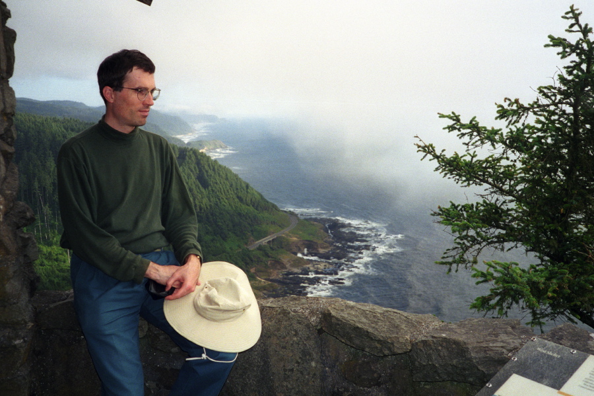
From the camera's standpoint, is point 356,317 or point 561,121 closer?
point 356,317

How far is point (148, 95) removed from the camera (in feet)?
8.59

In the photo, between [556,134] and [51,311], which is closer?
[51,311]

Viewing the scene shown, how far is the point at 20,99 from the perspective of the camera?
7712cm

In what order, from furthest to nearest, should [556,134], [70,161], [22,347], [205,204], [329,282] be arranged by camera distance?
[205,204]
[329,282]
[556,134]
[22,347]
[70,161]

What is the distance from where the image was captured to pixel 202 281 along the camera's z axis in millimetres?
2672

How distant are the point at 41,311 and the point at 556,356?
3.29 meters

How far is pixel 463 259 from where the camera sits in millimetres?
7902

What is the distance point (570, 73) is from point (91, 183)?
827 centimetres

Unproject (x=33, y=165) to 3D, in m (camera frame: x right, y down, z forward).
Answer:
(-28.28, -3.51, 45.03)

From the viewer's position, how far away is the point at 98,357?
2.34 meters

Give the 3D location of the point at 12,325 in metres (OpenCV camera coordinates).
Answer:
(-1.93, 0.87, 2.84)

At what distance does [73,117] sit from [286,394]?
72.0m

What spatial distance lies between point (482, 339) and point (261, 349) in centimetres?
152

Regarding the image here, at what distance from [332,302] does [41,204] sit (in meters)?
44.1

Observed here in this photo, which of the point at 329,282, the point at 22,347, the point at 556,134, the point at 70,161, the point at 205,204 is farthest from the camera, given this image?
the point at 205,204

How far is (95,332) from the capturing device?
7.74 ft

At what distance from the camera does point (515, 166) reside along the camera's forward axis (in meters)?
9.37

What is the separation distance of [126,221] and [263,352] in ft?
4.49

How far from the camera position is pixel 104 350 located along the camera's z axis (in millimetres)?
2359

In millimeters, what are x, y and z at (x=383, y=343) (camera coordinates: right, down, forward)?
(595, 998, 2871)

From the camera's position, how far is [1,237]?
2.71 m

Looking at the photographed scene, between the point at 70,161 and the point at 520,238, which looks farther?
the point at 520,238
